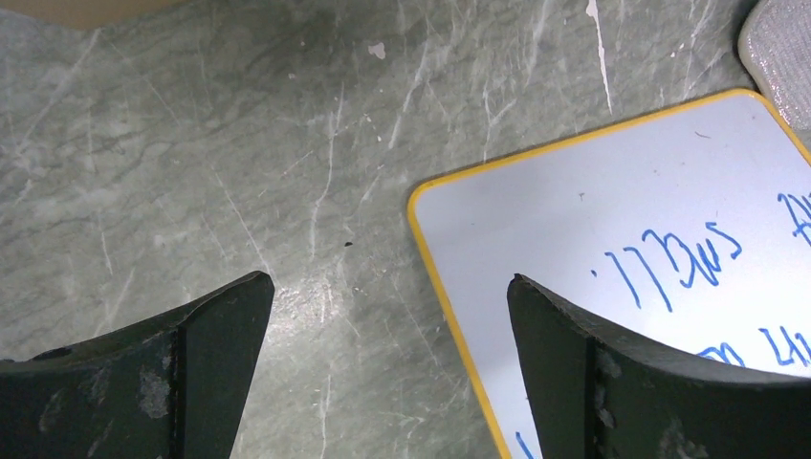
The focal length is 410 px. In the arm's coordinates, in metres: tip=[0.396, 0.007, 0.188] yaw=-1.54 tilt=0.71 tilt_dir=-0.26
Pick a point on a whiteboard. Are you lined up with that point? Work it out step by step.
Whiteboard: at (648, 214)
Spot straight below the gripper: (341, 208)
Offset right in the picture ~ 0.240 m
Offset up in the picture ~ -0.004 m
Picture right, in the arm's axes = (cos(yaw), sin(yaw)) = (cos(-1.54), sin(-1.54)) = (0.031, -1.000)
Picture up, in the arm's axes = (-sin(yaw), cos(yaw)) = (1.000, 0.031)
Move = offset right * picture right + offset up * picture up = 0.240 * (0.031, -1.000) + (-0.004) * (1.000, 0.031) = (0.003, -0.240) m
New position = tip + move = (0.396, 0.007) + (0.003, -0.240) = (0.399, -0.233) m
Length of the move = sqrt(0.003**2 + (-0.240)**2) = 0.240 m
Lined up (within 0.02 m)? 0.240 >= 0.02, so no
